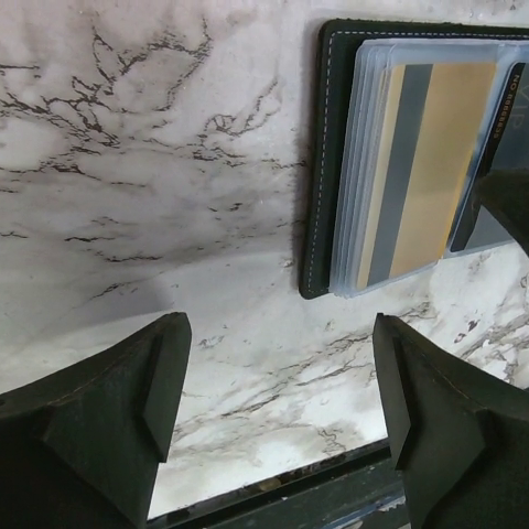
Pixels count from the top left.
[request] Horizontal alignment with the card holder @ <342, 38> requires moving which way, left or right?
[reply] right
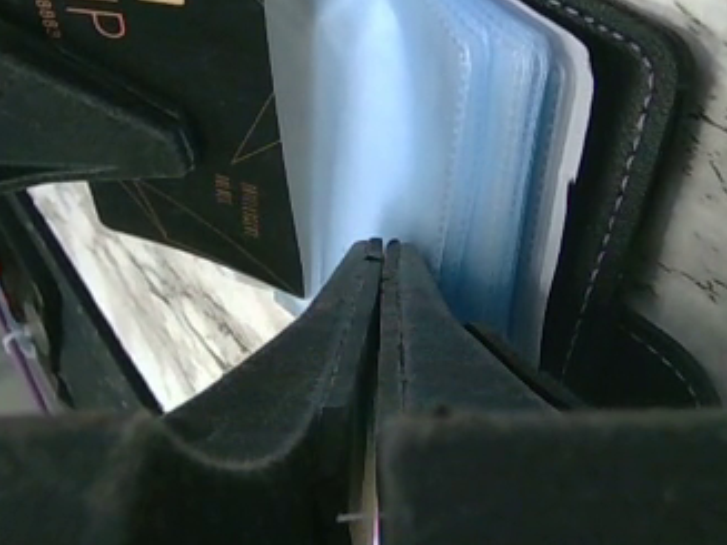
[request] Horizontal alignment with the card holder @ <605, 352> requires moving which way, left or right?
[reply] right
